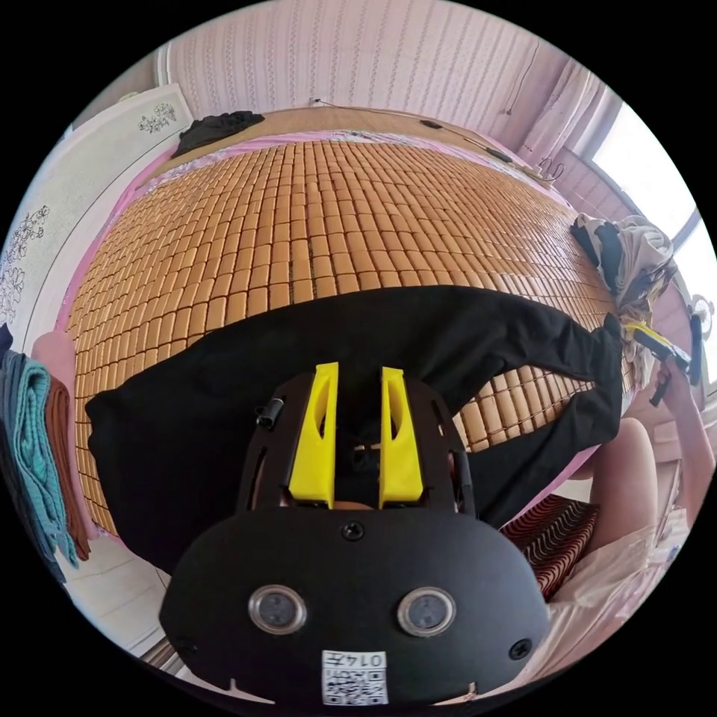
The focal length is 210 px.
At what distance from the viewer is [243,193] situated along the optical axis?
10.60 inches

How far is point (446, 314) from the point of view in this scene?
0.662 feet

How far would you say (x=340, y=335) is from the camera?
18.6cm

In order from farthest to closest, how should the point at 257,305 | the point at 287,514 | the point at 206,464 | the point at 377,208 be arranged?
the point at 377,208
the point at 257,305
the point at 206,464
the point at 287,514

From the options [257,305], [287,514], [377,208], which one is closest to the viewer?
[287,514]

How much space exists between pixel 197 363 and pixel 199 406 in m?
0.042

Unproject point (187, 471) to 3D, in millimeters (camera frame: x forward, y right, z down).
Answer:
(135, -157, 93)

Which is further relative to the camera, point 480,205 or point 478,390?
point 480,205

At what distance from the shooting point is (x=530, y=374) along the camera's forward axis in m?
0.211

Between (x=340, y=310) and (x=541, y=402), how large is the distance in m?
0.259

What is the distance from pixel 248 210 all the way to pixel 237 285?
6.69 inches

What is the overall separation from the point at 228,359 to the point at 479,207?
52.6cm

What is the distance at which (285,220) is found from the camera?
0.245 meters

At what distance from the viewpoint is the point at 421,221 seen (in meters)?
0.273

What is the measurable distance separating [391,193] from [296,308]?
0.293m

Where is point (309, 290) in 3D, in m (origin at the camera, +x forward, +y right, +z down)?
(0.207, -0.055, -0.081)

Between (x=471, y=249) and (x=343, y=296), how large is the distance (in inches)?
8.93

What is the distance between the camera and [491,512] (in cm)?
14.8

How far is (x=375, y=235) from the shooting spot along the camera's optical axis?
247 millimetres

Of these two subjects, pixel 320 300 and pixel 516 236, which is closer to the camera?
pixel 320 300

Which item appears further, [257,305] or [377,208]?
[377,208]

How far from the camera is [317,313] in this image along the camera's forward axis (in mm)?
190

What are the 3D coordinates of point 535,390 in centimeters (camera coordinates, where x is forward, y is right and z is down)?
(20.4, 21.1, 2.8)
